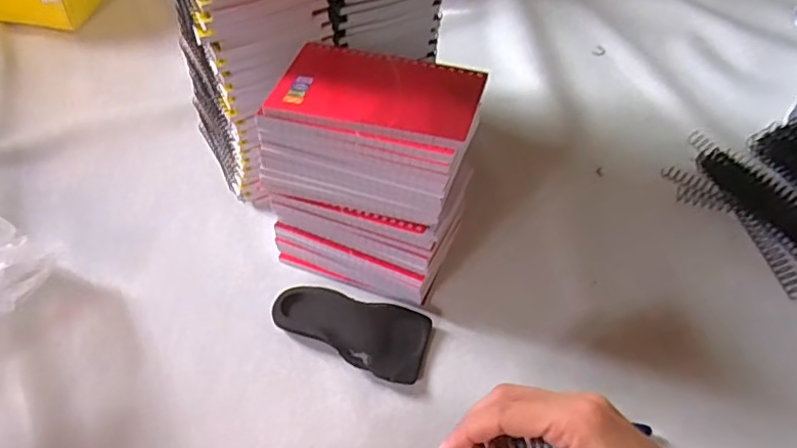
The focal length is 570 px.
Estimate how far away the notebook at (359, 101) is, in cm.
37.5
